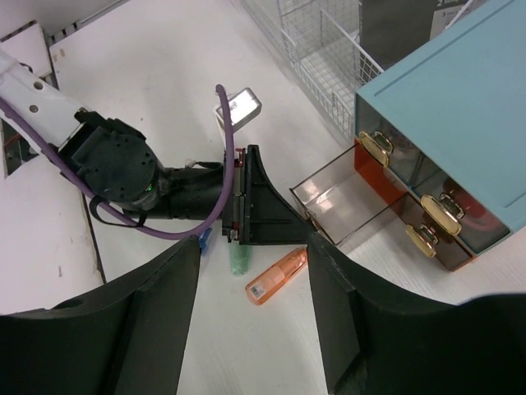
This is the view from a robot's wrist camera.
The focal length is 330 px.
[request] fingertips—the bottle located at [274, 277] distance, in mm? Number only.
[reply] 232
